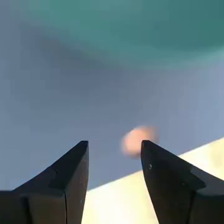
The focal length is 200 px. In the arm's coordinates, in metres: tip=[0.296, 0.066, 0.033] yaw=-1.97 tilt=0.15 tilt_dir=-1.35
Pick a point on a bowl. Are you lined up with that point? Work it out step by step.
Bowl: pixel (149, 25)
Going straight down, the gripper lands at: (104, 123)
Offset right in the image ≈ 0.030 m
Offset up in the image ≈ 0.069 m
Image right, in the arm's axes = (cos(yaw), sin(yaw)) = (cos(-1.97), sin(-1.97)) = (-0.389, -0.921)
Image up, in the arm's axes = (-sin(yaw), cos(yaw)) = (0.921, -0.389)
Move = offset right * image right + offset up * image up = 0.030 * (-0.389, -0.921) + 0.069 * (0.921, -0.389) = (0.052, -0.054) m
Target = tip + move = (0.296, 0.066) + (0.052, -0.054) = (0.348, 0.012) m
Distance to move = sqrt(0.052^2 + (-0.054)^2) = 0.075 m
Lined up (within 0.02 m)? 0.075 >= 0.02, so no
